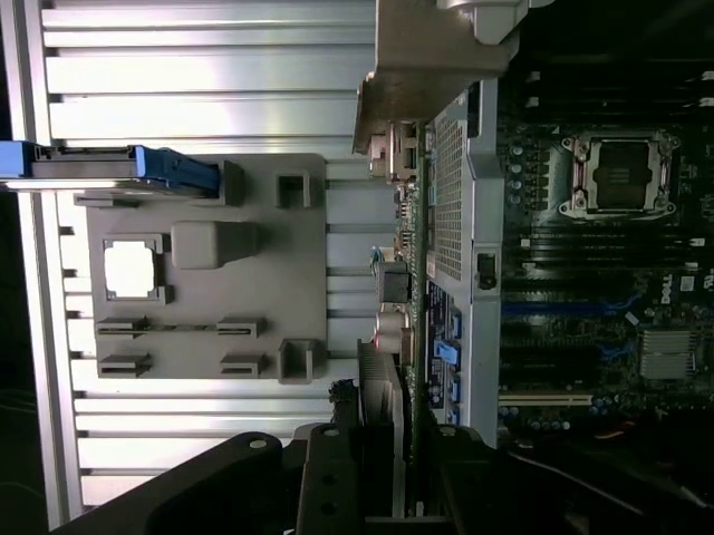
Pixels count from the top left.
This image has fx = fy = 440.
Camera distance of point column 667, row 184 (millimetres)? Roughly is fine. 373mm.
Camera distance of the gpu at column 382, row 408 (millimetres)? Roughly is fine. 128mm.
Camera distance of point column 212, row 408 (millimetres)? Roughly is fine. 425mm.
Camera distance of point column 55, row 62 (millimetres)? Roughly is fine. 392mm.
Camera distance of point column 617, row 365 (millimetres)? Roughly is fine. 396mm.
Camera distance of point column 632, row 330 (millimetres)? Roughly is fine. 393mm.
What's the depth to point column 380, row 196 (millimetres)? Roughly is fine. 399mm.
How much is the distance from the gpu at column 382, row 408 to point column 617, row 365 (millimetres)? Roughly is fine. 357mm.
